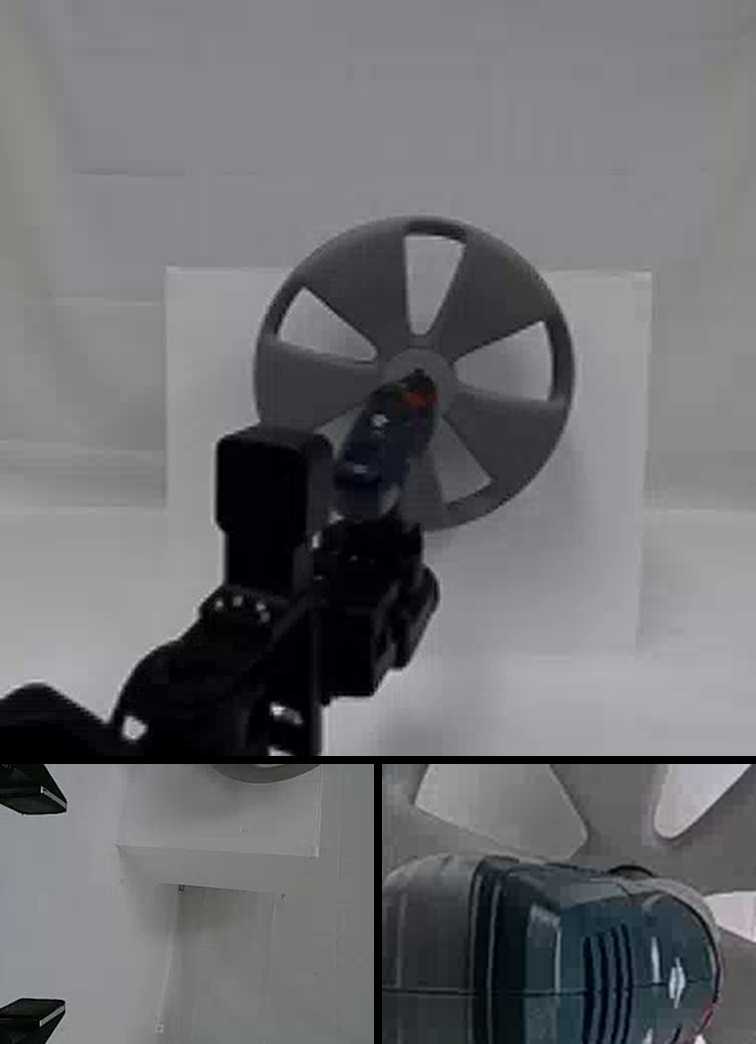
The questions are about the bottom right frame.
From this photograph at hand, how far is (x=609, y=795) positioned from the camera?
28.2 cm

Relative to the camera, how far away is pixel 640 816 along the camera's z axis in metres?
0.287

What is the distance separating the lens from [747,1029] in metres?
0.300

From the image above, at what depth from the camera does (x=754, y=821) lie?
273 millimetres

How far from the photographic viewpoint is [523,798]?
1.223ft

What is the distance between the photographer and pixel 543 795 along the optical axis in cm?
37.3

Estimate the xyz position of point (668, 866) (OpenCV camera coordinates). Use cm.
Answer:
(5.4, -2.0, 29.9)

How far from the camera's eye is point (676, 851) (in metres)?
0.295

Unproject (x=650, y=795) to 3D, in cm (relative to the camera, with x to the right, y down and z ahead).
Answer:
(4.1, -5.4, 28.1)

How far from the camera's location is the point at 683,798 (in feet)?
1.236

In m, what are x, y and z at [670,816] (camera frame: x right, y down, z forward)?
(0.070, -0.059, 0.380)

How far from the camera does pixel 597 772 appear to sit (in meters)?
0.276
